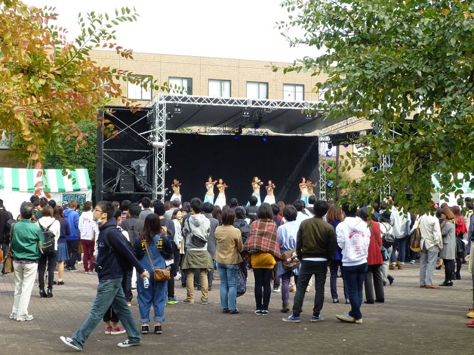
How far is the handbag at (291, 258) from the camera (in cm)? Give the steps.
Edge pixels: (286, 251), (293, 269)
Actual size ≈ 29.6 cm
Size in the image = √((293 − 286)² + (269 − 251)²) = 19 px
Focal length ≈ 730 px
Distance = focal length × actual size / size in the image = 730 × 29.6 / 19 = 1137.3 cm
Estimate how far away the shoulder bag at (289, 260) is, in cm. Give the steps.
Edge pixels: (286, 251), (293, 269)
Actual size ≈ 29.5 cm
Size in the image = √((293 − 286)² + (269 − 251)²) = 19 px
Distance = focal length × actual size / size in the image = 730 × 29.5 / 19 = 1133.4 cm
